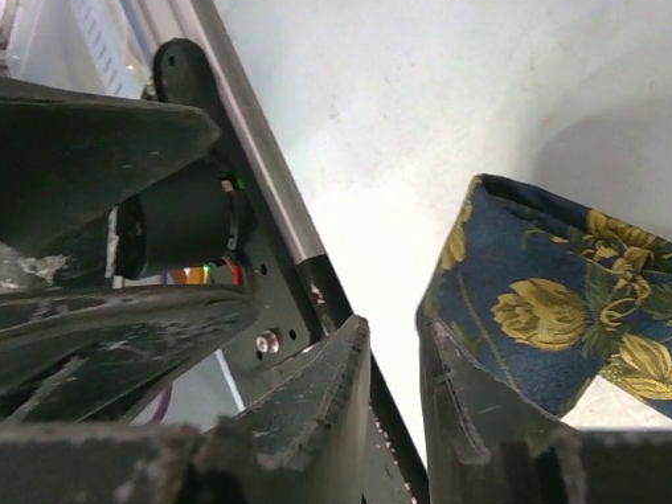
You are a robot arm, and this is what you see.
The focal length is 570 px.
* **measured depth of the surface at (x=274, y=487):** 0.045 m.
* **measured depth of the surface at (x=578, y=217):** 0.192 m.
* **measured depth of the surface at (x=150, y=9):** 0.377 m.
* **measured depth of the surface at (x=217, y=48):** 0.338 m.
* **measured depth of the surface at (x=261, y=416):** 0.085 m.
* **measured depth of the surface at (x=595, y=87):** 0.184 m.
